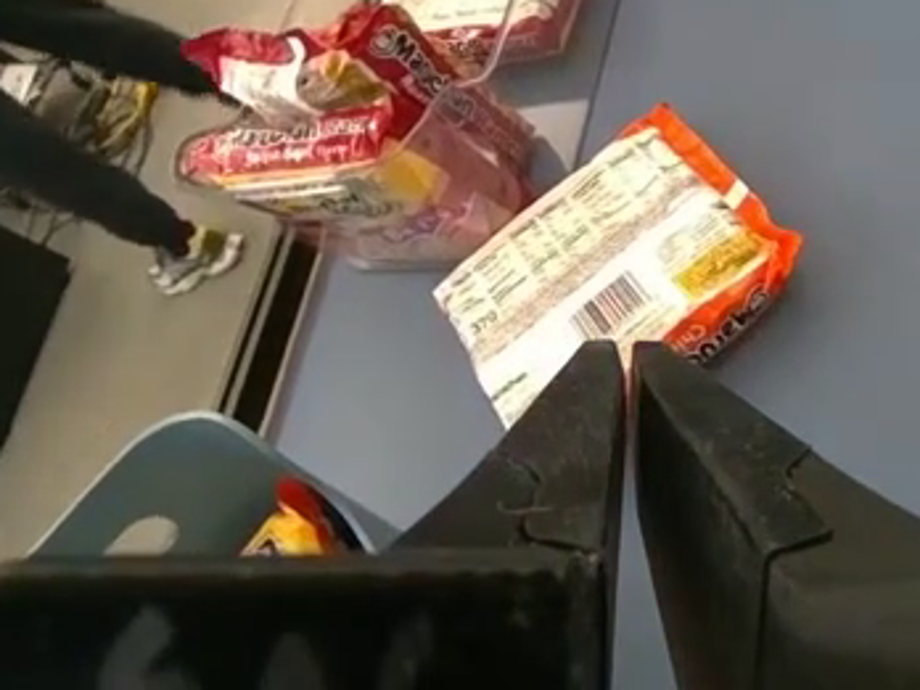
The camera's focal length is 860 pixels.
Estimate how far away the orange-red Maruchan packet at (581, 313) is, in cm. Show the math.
Physical size ≈ 12.7 cm
Edges: (486, 390), (743, 183)
Size in the image = √((743 - 486)² + (390 - 183)²) = 330 px
Distance from the camera = focal length × physical size / size in the image = 860 × 12.7 / 330 = 33.1 cm
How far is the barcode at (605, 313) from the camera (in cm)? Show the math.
Physical size ≈ 2.8 cm
Edges: (583, 334), (639, 285)
Size in the image = √((639 - 583)² + (334 - 285)²) = 74 px
Distance from the camera = focal length × physical size / size in the image = 860 × 2.8 / 74 = 32.5 cm
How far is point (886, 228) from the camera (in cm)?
31.4
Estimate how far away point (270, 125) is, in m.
0.364
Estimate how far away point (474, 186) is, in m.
0.365
